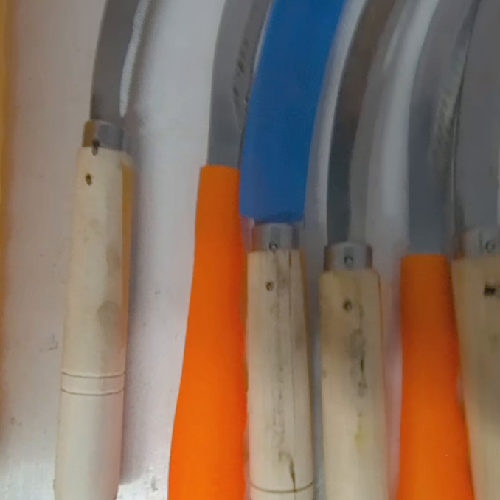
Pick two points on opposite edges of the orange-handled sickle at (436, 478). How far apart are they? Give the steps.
True span ≈ 2.2 cm
Edges: (399, 480), (469, 478)
Span in pixels = sqrt((469 - 399)^2 + (480 - 478)^2) = 70 px
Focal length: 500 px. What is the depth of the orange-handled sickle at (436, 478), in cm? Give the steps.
Depth = focal length * true span / span in pixels = 500 * 2.2 / 70 = 15.7 cm
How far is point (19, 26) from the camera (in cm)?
18.7
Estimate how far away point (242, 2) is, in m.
0.170
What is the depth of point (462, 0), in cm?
15.3
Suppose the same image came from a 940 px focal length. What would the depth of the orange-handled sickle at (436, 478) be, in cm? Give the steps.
Depth = focal length * true span / span in pixels = 940 * 2.2 / 70 = 29.5 cm
